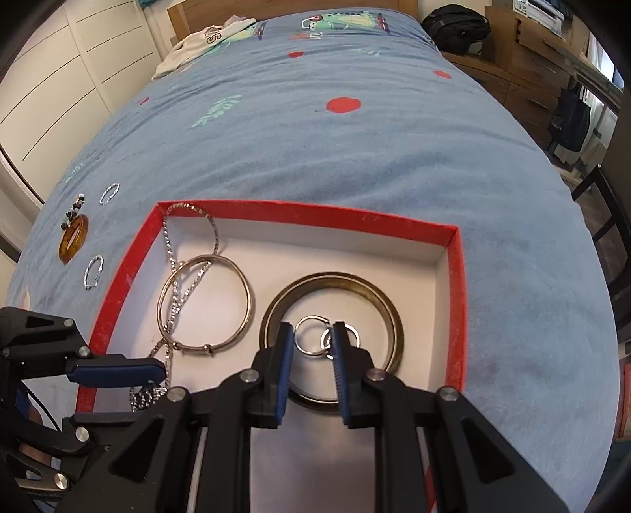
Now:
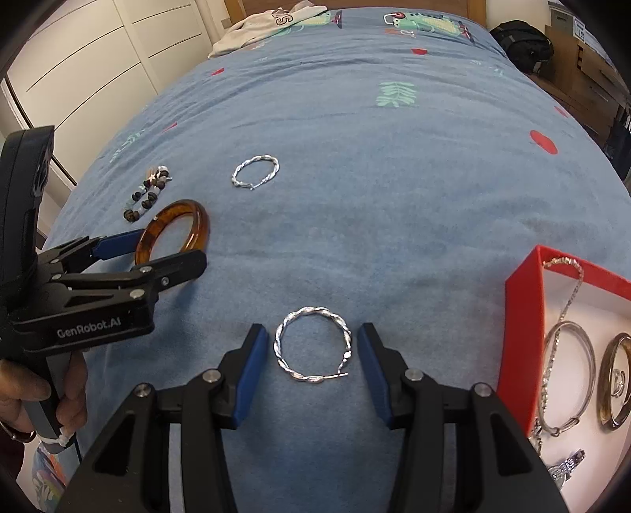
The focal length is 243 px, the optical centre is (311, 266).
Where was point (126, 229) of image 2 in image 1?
[60, 235]
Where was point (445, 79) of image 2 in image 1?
[280, 79]
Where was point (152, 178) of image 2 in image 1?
[76, 202]
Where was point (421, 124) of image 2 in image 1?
[205, 134]
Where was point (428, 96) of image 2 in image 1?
[239, 104]
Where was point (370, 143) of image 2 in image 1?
[161, 162]
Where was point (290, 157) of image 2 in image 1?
[123, 182]
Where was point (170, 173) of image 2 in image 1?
[84, 198]
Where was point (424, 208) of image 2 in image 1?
[156, 198]
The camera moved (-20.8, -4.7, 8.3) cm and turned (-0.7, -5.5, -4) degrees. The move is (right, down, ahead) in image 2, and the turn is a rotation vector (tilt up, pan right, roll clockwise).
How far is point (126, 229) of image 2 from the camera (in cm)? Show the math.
Same point in image 1: (60, 235)
Lens distortion: too large to triangulate
Estimated depth ≈ 19.7 cm
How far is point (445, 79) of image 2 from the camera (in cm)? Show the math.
Same point in image 1: (280, 79)
Lens distortion: too large to triangulate
Estimated depth ≈ 24.9 cm
